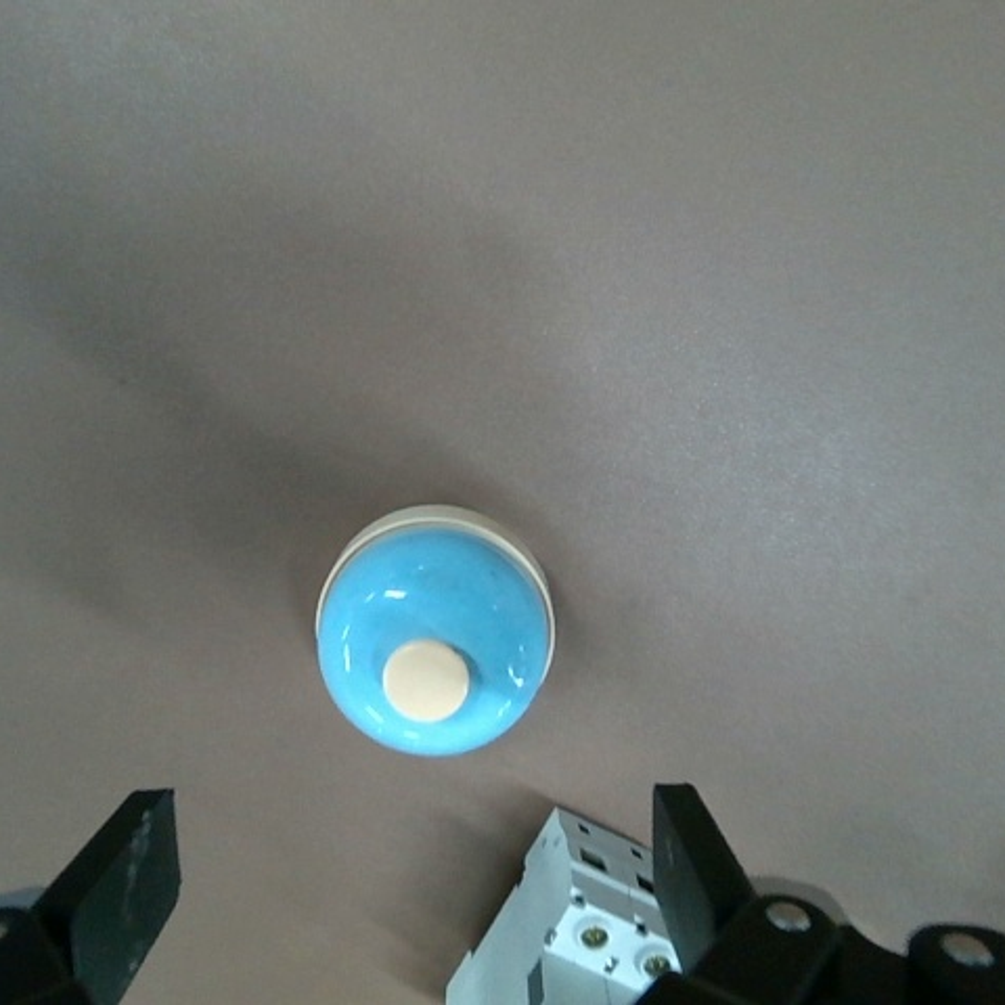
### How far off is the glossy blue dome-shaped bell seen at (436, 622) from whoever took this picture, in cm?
Approximately 18.7cm.

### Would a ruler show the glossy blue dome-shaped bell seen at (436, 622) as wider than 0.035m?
Yep.

